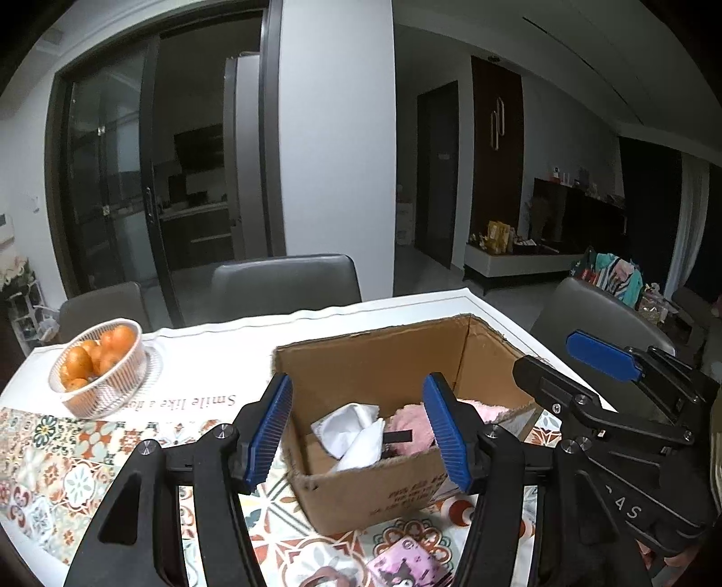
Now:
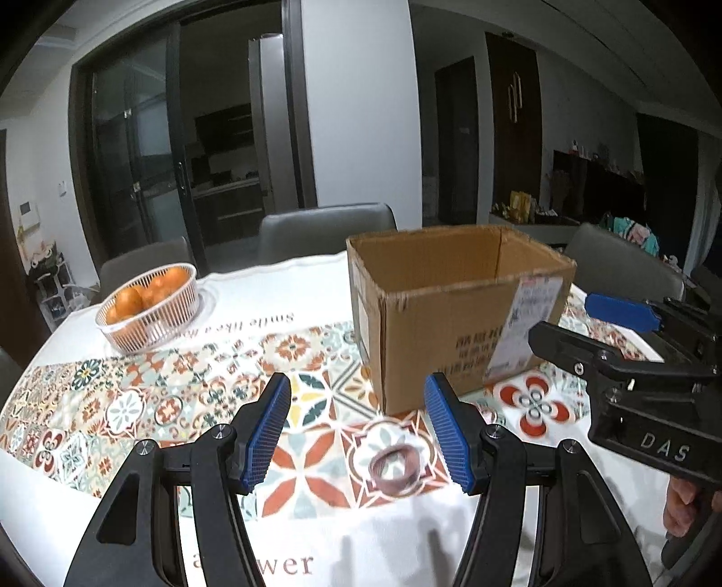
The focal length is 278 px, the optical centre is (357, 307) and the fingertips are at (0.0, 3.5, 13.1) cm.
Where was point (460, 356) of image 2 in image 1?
[396, 500]
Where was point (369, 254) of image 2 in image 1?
[300, 365]
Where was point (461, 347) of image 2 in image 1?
[396, 496]
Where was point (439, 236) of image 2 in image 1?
[390, 336]
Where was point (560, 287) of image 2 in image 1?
[530, 416]
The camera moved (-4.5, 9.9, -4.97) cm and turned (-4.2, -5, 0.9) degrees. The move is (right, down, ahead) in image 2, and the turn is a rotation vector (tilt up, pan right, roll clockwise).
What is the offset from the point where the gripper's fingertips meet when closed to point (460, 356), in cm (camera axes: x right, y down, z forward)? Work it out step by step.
Same point in image 1: (396, 500)
Lens distortion: too large to triangulate
Depth by eye ≈ 24.7 cm
Right of the camera ≈ 9.7 cm
Down from the camera ≈ 4.7 cm
From the fingertips = (right, down, depth) − fingertips = (9.7, 4.7, 24.7) − (0.0, 3.5, 13.1) = (9.7, 1.2, 11.6) cm
Is that point where the fingertips would close? no
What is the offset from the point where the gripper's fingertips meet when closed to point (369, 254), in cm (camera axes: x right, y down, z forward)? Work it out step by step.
Same point in image 1: (300, 365)
Lens distortion: small
Corrected for the turn = (300, 365) rotated by (4.2, 5, -0.9) degrees = (326, 344)
Disparity in y = 344 − 254 = 90 px
Pixels from centre = 344 − 307 = 37 px
Depth = (focal length × move down − pixels from centre × move ahead) ÷ disparity = (278 × 9.9 − 37 × (-4.97)) ÷ 90 = (2752.2 − (-183.89)) ÷ 90 = 2936.09 ÷ 90 = 32.6 cm
Right of the camera = (x − centre x) × depth ÷ focal length = (369 − 357) × 32.6 ÷ 278 = 1.4 cm
Down from the camera = (y − centre y) × depth ÷ focal length = (254 − 307) × 32.6 ÷ 278 = -6.2 cm
From the fingertips = (right, down, depth) − fingertips = (1.4, -6.2, 32.6) − (0.0, 3.5, 13.1) = (1.4, -9.7, 19.5) cm
Is that point where the fingertips would close? no
